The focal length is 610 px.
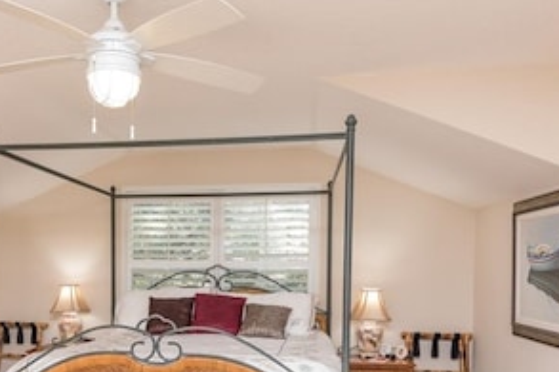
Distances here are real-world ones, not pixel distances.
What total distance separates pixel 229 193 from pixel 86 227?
1448 millimetres

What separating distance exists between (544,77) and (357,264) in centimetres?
247

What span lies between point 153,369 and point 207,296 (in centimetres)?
184

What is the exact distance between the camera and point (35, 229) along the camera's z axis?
5.74 m

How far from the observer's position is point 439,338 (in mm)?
5626

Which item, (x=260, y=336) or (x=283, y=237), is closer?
(x=260, y=336)

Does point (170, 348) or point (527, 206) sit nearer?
point (170, 348)

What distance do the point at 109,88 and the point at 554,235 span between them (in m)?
3.07

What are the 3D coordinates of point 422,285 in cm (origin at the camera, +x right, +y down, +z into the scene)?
(124, 91, 574)

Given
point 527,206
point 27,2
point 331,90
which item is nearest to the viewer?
point 27,2

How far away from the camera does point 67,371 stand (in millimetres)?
3137

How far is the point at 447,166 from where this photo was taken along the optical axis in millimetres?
4726

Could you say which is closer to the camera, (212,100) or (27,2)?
(27,2)

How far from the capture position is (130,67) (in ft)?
6.94

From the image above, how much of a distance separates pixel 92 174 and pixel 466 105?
11.5 feet

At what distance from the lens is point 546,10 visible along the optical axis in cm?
290

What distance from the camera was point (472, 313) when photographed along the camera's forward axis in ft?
18.8

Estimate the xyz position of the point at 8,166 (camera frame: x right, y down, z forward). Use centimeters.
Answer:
(-225, -17, 481)

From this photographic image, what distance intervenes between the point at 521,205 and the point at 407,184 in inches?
50.2

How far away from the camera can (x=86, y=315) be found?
5.58 m

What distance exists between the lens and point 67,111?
4201 millimetres

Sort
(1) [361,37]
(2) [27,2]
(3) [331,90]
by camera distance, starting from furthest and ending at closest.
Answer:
(3) [331,90]
(1) [361,37]
(2) [27,2]

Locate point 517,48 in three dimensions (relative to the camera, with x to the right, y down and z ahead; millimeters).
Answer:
(1100, -630, 3335)
